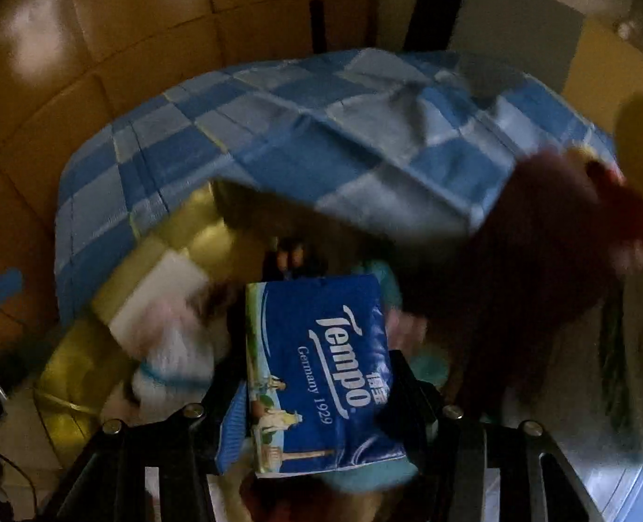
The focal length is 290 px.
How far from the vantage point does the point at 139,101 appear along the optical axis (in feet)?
2.048

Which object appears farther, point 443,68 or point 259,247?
point 443,68

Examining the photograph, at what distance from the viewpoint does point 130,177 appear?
36.2cm

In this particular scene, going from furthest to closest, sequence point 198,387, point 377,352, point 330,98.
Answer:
point 330,98 > point 198,387 > point 377,352

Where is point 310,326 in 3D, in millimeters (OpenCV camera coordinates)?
(-4, 23, 101)

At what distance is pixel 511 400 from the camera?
6.12 inches

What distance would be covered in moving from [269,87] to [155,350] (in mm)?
537

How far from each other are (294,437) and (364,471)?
60mm

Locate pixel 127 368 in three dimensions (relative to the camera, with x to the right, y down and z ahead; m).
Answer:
(-0.169, 0.090, 0.196)

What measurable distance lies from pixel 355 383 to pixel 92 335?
0.236 meters

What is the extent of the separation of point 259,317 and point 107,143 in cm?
64.0

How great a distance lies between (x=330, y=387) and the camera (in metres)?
0.091

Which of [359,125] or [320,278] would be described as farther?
[359,125]

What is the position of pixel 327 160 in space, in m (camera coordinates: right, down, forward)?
(0.007, -0.120, 0.329)

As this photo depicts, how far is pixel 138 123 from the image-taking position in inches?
19.21

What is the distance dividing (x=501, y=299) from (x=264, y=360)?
0.186 meters

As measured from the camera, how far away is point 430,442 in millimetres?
64

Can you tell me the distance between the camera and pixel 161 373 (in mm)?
121

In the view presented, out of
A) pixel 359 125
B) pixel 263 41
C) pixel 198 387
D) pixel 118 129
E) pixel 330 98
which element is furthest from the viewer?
pixel 263 41

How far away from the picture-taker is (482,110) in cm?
37.9

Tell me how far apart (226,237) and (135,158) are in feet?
0.978

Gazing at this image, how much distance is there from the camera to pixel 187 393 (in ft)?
0.402

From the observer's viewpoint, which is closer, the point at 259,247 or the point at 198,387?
the point at 198,387
